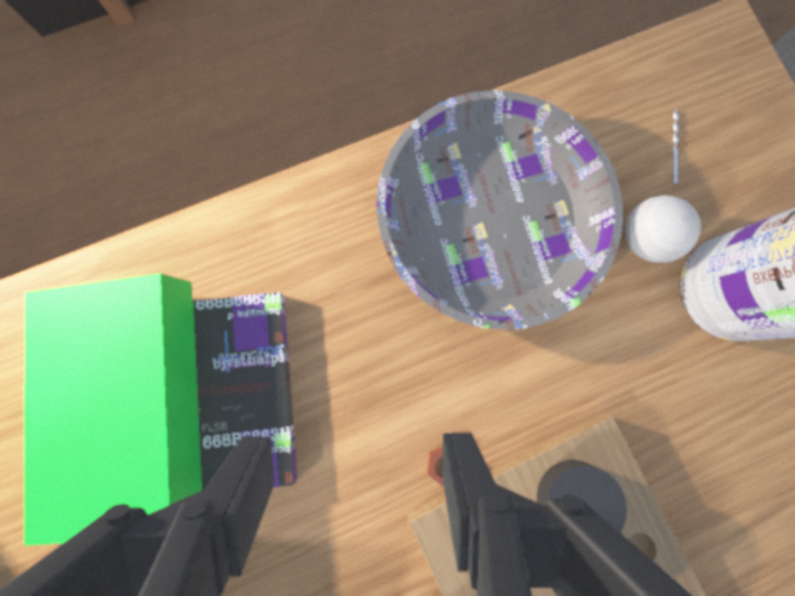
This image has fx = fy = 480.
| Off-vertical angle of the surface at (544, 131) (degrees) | 36 |
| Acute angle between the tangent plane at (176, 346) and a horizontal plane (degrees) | 80 |
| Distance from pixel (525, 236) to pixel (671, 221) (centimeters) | 8 |
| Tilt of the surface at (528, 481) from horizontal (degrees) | 1 |
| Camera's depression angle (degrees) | 82 |
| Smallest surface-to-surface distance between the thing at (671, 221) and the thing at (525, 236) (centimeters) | 1 |
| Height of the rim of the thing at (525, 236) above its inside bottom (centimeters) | 2 |
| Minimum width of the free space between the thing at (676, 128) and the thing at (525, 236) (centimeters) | 6 |
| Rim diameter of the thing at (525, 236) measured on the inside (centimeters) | 13 |
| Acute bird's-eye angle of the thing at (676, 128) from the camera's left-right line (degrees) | 85 |
